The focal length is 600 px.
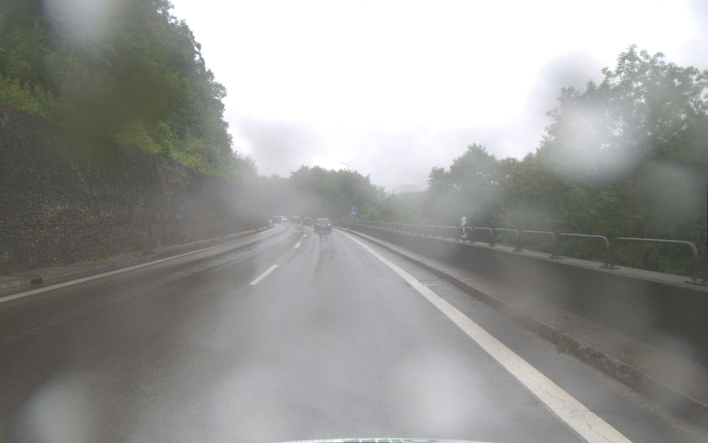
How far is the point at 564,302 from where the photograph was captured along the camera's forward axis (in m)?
9.24

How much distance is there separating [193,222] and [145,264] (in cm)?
1385

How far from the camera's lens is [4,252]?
43.9 feet

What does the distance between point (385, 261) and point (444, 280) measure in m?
6.94

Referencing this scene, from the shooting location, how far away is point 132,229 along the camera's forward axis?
22170mm

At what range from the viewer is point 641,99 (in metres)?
31.1

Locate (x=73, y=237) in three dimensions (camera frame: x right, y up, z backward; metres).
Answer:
(-8.23, -0.55, -17.15)

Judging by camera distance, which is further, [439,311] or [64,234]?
[64,234]

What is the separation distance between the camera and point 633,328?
711 centimetres

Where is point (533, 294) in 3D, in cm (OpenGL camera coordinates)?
(312, -131, -1067)

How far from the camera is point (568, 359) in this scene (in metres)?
6.66

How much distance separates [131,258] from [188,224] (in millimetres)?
11333

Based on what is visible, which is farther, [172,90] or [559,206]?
[172,90]

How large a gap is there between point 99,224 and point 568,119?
2185 cm

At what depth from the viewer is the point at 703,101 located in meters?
30.2

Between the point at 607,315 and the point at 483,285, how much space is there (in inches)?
188

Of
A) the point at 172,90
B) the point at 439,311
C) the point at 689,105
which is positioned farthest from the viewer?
the point at 172,90

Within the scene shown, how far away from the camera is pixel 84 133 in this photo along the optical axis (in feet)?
66.0

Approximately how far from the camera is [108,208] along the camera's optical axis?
66.8ft

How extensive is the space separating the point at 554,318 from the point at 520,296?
2445mm

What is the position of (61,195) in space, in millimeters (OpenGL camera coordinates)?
(-8574, 622, -17096)

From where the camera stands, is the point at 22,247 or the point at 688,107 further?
the point at 688,107

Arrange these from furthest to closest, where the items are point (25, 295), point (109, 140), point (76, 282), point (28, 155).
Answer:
point (109, 140) → point (28, 155) → point (76, 282) → point (25, 295)
